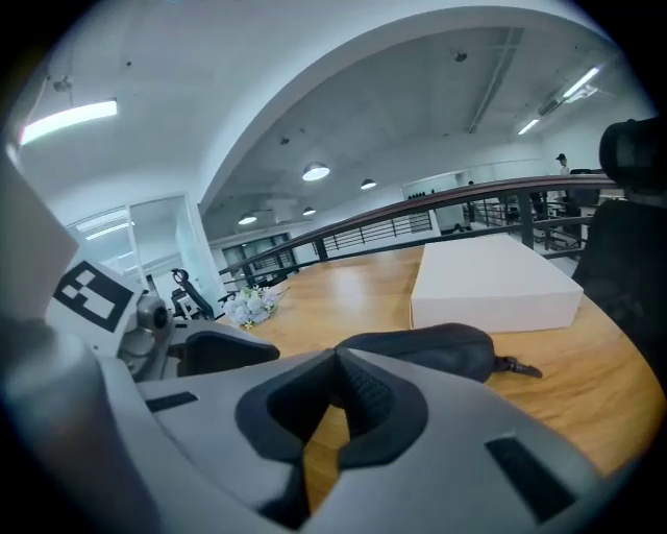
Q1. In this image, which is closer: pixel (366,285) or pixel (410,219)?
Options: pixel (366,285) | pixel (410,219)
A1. pixel (366,285)

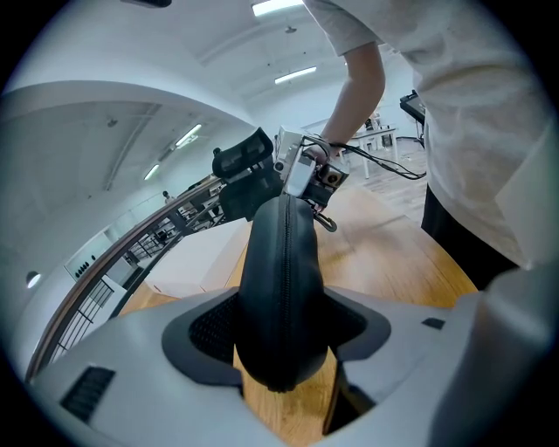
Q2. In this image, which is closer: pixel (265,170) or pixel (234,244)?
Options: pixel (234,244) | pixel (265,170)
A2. pixel (234,244)

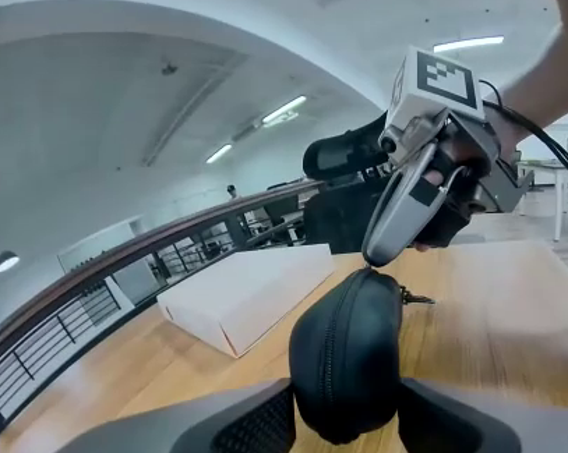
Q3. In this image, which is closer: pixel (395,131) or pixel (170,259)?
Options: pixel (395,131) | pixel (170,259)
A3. pixel (395,131)

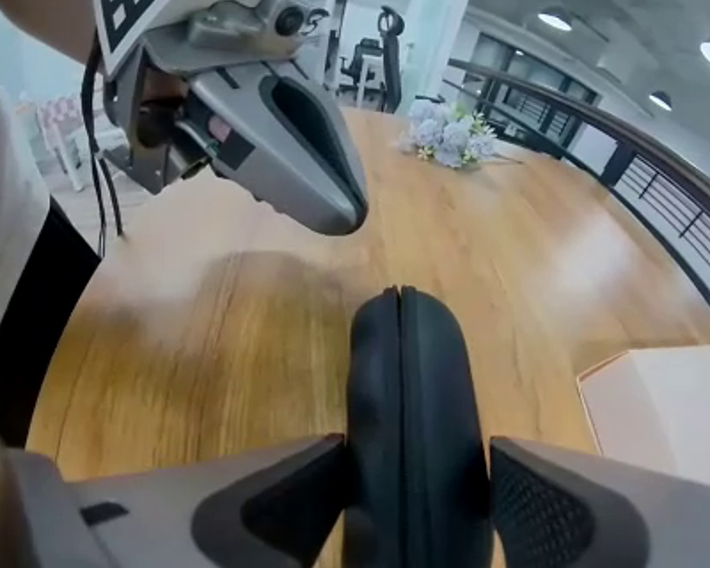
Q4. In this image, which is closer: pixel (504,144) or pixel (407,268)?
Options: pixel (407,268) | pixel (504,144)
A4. pixel (407,268)

